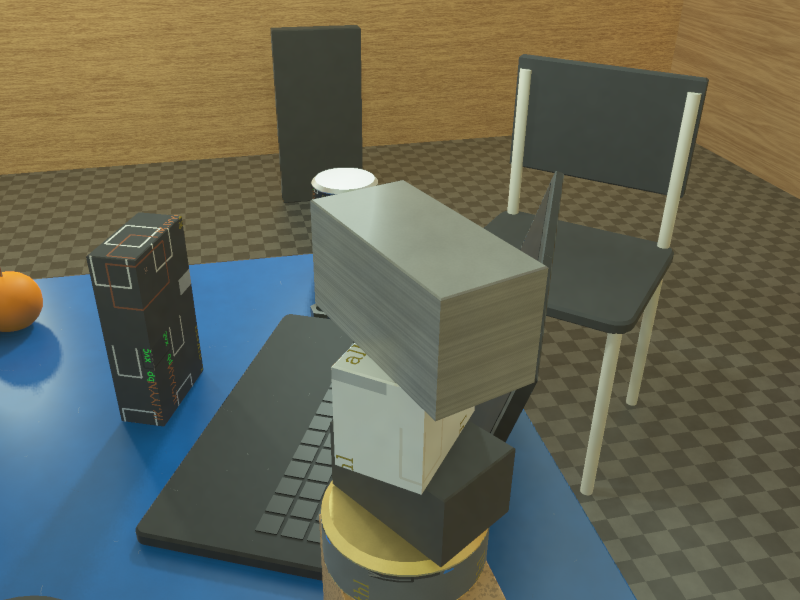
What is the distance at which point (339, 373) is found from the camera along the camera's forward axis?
31.6 cm

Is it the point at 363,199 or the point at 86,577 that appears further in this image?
the point at 86,577

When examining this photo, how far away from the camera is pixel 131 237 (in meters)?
0.603

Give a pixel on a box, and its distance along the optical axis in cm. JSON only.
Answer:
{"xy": [147, 316], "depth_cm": 59.8}

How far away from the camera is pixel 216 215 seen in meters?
3.043

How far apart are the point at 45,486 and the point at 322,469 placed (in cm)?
21.2

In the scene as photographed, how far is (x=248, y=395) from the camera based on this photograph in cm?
66.8

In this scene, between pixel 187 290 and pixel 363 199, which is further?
pixel 187 290

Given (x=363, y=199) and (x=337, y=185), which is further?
(x=337, y=185)

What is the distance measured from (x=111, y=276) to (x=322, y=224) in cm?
31.3

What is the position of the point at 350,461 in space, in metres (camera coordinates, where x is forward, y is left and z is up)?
(0.338, 0.022, -0.071)

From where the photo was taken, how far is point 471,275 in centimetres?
27.4

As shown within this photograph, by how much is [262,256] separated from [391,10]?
1.462 metres

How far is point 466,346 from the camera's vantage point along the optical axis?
276 mm

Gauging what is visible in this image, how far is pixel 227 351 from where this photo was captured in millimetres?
748

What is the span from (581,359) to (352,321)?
1.957m

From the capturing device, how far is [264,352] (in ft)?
2.382

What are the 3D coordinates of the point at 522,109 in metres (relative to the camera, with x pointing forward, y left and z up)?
(1.812, -0.290, 0.451)
